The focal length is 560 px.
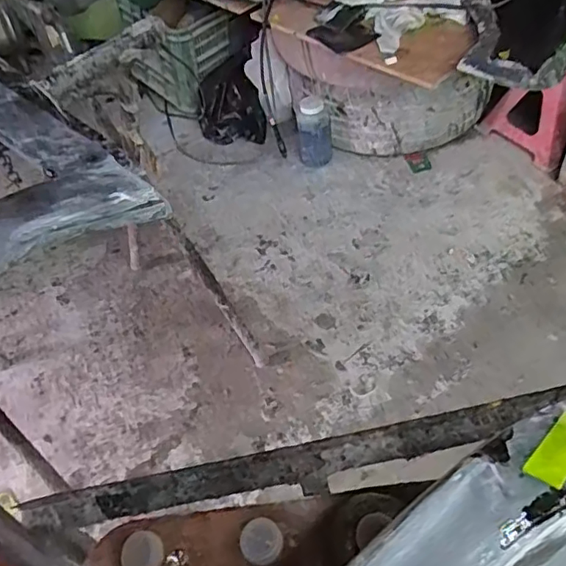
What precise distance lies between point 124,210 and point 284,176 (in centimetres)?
126.4

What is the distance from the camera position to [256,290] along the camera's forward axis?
137.8cm

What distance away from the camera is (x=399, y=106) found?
1.47m

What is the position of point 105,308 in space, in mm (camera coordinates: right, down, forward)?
(-453, 65, 1428)

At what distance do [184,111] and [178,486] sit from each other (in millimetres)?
1590

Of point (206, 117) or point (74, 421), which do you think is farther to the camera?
point (206, 117)

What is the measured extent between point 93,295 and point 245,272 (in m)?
0.41

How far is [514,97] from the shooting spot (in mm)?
1579

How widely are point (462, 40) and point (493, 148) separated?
49.4cm

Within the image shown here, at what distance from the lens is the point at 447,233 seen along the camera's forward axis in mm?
1407

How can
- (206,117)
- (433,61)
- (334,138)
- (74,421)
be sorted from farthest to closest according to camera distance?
(206,117) > (334,138) > (74,421) > (433,61)

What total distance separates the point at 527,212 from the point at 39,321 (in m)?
1.27

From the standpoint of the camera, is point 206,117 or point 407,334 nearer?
point 407,334

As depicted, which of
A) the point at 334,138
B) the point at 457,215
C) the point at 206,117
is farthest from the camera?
the point at 206,117

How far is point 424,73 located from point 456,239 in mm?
451

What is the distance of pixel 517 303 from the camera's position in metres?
1.25

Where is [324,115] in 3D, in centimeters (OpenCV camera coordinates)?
(11.4, -46.2, 154.0)

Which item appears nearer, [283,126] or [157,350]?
[157,350]

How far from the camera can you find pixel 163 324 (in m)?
1.37

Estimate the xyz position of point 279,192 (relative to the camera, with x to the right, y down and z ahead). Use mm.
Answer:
(-9, -259, 1600)

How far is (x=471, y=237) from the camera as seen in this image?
139.1 centimetres

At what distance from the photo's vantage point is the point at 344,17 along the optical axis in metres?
1.27

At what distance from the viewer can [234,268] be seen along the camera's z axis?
1.44m
